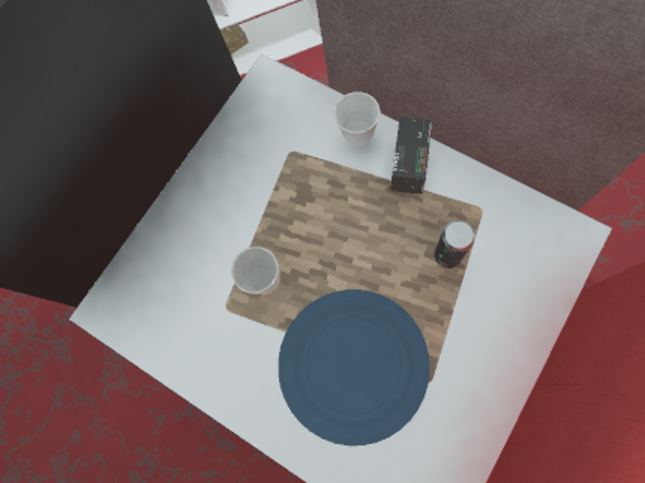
<question>Along the viewing direction, how far away is the box at x=411, y=155? Reply in plain English.</question>
<answer>Depth: 36.6 inches.</answer>
<question>depth of pixel x=287, y=381
Reply in plain English.</question>
<answer>Somewhere near 35.4 inches.</answer>
<question>What's the camera's distance to the plate at x=353, y=368? Reply in plain English.</question>
<answer>Roughly 35.6 inches.</answer>
<question>Work out how far the plate at x=353, y=368 is from pixel x=408, y=350. Reply in plain English.</question>
<answer>It comes to 4.1 inches.</answer>
<question>depth check: the cup at x=255, y=270 beyond the can at x=453, y=243? Yes or no?</question>
<answer>Yes</answer>
<question>Range to pixel x=396, y=429? Reply in plain English.</question>
<answer>Pixel x=396, y=429 sits about 33.8 inches away.</answer>
<question>Which of pixel x=440, y=132 and pixel x=408, y=291 is at the front, depth-wise? Reply in plain English.</question>
<answer>Pixel x=408, y=291 is closer.</answer>
<question>Guess how far pixel x=419, y=377 is from the lens. Reply in plain English.</question>
<answer>Looks like 34.6 inches.</answer>
